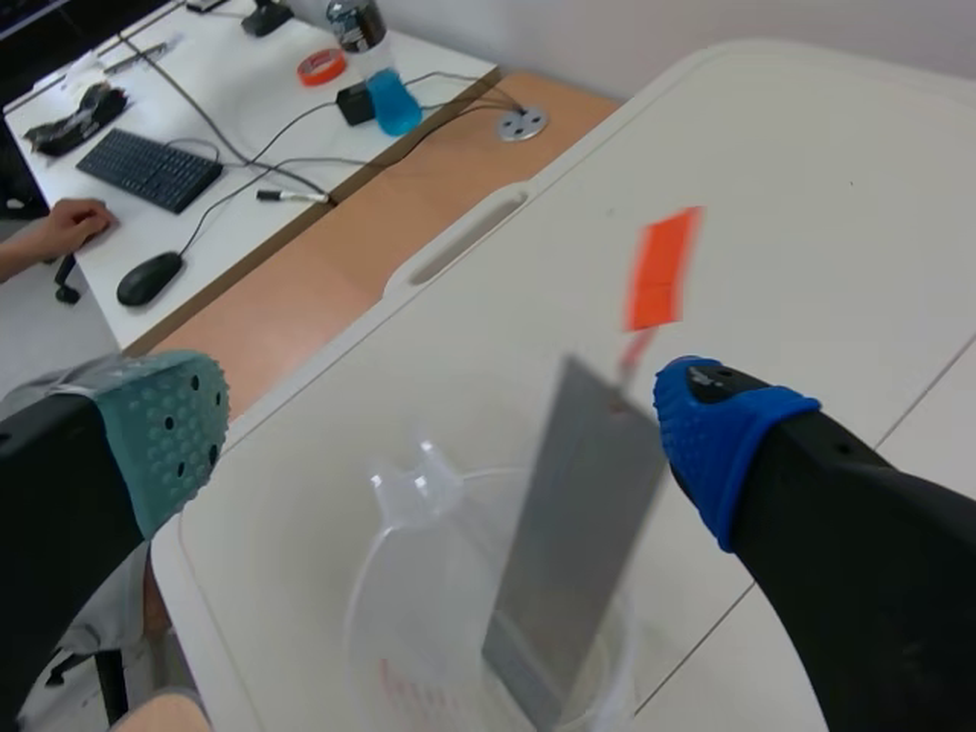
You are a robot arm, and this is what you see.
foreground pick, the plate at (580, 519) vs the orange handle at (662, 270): the plate
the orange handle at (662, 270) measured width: 3.0 cm
